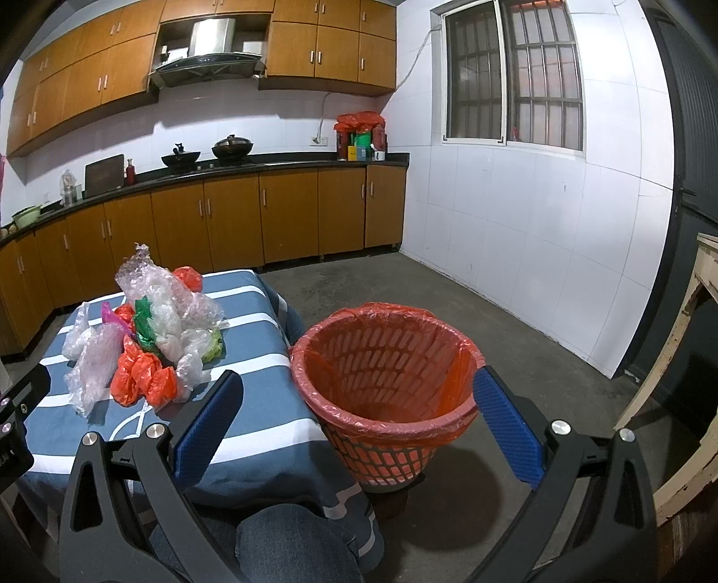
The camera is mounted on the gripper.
Q1. Judging from the image, how far is the blue striped tablecloth @ x=251, y=332 from the orange basket @ x=385, y=381? Round it.
A1. Looks like 1 foot.

Q2. If you measured from the camera, would the orange basket @ x=385, y=381 or the blue striped tablecloth @ x=251, y=332 be closer?
A2. The blue striped tablecloth is the nearer one.

Q3. In the actual world, the spot at pixel x=286, y=126 is how far from the spot at pixel x=388, y=511? Round it.
A3. About 8 feet apart.

Q4. The spot at pixel x=369, y=446 nearer to the lens than the spot at pixel x=357, y=303? (Y/N)
A4. Y.

Q5. Camera-to-spot at pixel x=388, y=511 range? Round it.
A5. 2 feet, roughly.

Q6. When you look at this photo, can you tell me which of the two, the spot at pixel x=466, y=238 or the spot at pixel x=369, y=120, is positioned farther away from the camera that took it?
A6. The spot at pixel x=369, y=120 is further away.

